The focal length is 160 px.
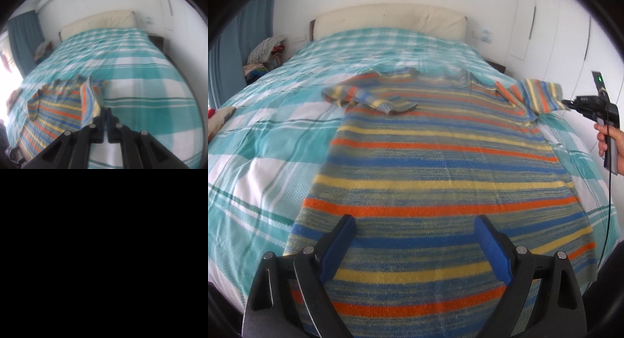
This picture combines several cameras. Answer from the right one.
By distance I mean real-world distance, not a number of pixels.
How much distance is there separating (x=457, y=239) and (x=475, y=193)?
5.2 cm

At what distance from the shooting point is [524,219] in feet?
0.422

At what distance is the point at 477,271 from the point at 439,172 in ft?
0.322

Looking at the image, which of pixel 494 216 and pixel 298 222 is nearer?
pixel 298 222

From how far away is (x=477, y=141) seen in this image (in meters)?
0.201

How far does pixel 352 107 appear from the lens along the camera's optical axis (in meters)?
0.233

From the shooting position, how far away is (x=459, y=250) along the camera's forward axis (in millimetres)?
108

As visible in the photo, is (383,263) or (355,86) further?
(355,86)

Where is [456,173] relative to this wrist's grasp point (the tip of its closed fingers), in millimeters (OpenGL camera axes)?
(44, 34, -29)

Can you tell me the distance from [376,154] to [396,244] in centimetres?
9.8

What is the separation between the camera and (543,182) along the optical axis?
0.531 ft

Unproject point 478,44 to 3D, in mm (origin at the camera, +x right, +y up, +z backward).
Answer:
(758, 1504, -1334)

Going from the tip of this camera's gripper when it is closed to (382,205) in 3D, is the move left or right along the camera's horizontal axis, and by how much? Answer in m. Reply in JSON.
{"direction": "left", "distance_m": 0.026}

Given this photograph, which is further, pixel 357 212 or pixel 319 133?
pixel 319 133

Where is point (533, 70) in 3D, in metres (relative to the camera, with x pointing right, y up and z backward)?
(1.190, 1.019, -1.019)

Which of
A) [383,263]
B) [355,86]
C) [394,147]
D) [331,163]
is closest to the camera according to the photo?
[383,263]

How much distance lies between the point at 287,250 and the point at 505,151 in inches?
10.49

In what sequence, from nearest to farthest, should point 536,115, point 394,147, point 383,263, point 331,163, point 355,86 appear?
point 383,263
point 331,163
point 394,147
point 355,86
point 536,115

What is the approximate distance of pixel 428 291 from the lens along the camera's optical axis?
87 mm

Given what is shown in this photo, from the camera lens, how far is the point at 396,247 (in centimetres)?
10.7

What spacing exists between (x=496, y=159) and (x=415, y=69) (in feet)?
1.156

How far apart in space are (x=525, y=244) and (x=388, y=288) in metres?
0.123

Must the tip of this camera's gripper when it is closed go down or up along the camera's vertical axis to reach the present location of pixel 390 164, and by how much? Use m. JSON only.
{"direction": "up", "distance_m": 0.042}

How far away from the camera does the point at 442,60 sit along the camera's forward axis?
1.987ft

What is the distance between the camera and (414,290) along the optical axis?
0.283 feet

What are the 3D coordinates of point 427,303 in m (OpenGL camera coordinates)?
(0.009, -0.087, -0.081)

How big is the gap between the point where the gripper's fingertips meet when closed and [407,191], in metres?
0.022
